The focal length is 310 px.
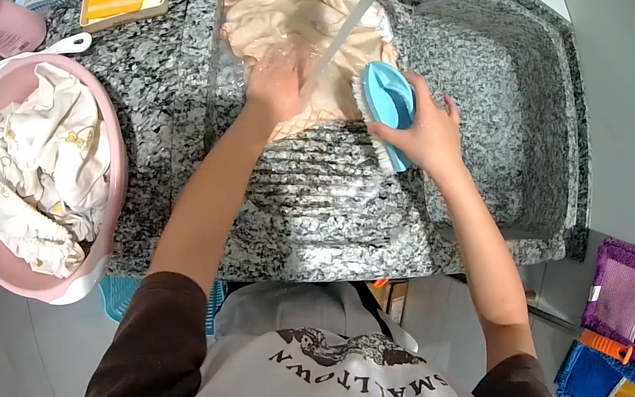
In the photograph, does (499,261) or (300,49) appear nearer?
(499,261)

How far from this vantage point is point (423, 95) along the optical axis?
32.7 centimetres

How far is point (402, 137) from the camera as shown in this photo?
1.140 ft

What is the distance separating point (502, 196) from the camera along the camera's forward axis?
2.198ft

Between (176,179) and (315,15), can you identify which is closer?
(176,179)

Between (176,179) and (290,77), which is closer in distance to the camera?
(176,179)

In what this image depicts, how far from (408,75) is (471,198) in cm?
15.8

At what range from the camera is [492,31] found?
0.576m

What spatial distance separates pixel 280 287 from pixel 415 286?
92.2 cm

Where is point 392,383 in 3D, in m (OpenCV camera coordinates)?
(0.067, 0.154, 0.226)

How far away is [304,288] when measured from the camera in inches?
18.87

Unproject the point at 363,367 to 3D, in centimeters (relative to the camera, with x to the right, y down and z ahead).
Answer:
(4.2, 14.1, 23.4)

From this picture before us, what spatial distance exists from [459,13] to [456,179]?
456 mm

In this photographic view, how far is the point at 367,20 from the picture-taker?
1.473ft

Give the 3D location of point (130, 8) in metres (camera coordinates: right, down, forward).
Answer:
(-0.228, -0.248, 0.290)

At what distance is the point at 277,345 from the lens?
242mm

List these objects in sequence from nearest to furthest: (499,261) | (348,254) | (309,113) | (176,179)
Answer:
(499,261)
(176,179)
(348,254)
(309,113)

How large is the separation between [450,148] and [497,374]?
0.239 m

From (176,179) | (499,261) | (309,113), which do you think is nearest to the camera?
(499,261)

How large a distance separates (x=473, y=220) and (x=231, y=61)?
0.395 metres

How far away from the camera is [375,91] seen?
1.182 feet

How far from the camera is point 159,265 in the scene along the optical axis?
0.240m

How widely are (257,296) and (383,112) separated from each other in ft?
1.062
